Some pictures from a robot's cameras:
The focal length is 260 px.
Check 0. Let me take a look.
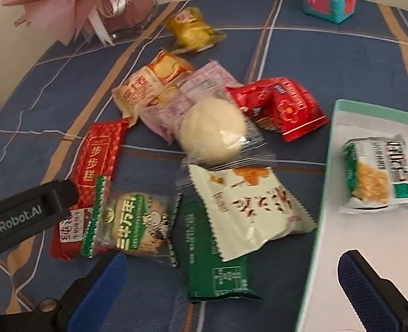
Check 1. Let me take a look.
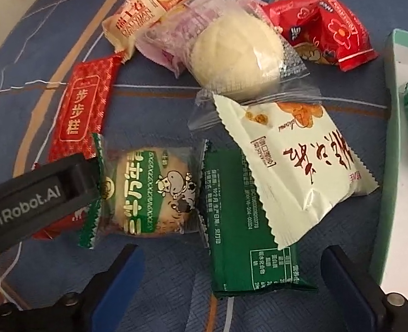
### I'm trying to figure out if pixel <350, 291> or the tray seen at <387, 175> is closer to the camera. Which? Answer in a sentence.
That's pixel <350, 291>.

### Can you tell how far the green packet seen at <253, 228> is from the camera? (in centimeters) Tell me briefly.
Looks like 11.2 cm.

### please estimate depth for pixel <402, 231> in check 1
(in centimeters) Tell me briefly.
Depth: 10.7 cm.

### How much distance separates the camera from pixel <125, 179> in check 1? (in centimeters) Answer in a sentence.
Its depth is about 12.7 cm.

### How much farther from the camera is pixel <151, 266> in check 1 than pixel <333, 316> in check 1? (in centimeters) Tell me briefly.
Around 3.9 cm deeper.

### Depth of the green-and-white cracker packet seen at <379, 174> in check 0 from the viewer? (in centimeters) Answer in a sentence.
The depth is 15.3 cm.

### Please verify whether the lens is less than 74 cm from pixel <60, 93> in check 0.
Yep.

